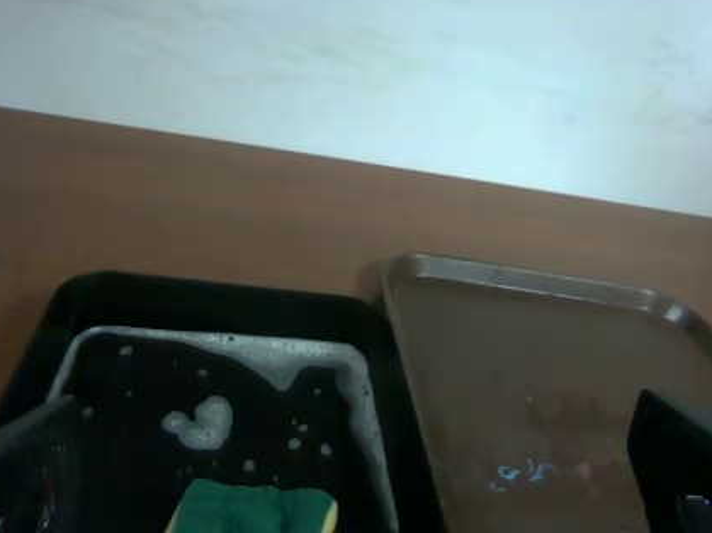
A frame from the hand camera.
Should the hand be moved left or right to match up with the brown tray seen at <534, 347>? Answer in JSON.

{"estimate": "right"}

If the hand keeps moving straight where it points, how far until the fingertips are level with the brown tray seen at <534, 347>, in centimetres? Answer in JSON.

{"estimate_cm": 26.7}

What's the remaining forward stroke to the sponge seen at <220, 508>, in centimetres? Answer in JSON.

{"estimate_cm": 7.9}

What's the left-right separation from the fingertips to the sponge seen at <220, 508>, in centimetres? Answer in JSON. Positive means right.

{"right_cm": -5.8}

